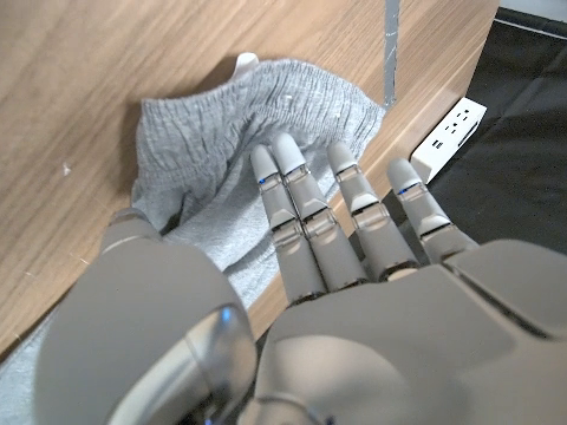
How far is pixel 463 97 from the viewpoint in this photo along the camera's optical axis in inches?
21.17

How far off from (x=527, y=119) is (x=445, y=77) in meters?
0.25

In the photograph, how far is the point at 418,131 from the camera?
47.4cm

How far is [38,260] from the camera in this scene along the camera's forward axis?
0.15 m

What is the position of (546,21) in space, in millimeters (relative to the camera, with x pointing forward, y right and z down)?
(565, 534, -355)

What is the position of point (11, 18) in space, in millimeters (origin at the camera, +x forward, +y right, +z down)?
(96, -99, -65)

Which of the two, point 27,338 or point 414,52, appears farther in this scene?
point 414,52

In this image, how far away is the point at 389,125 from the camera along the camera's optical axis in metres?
0.38

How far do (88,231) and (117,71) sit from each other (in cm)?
9.2

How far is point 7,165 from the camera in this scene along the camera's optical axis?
118 mm

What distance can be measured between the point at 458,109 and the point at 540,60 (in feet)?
0.69

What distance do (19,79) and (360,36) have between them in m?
0.23

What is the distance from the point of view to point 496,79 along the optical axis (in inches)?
22.44

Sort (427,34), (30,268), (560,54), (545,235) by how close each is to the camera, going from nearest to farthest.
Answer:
(30,268) < (427,34) < (545,235) < (560,54)

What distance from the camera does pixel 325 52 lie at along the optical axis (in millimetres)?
214

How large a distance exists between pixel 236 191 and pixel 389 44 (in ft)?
0.71

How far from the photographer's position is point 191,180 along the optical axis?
150mm

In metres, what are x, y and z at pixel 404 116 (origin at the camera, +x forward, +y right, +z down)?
(0.394, 0.176, -0.129)

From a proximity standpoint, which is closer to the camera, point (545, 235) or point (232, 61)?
point (232, 61)

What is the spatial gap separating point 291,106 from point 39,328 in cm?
21.7

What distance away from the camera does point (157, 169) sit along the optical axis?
0.466 feet

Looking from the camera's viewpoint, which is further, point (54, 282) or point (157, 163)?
point (54, 282)

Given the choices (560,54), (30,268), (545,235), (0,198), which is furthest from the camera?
(560,54)
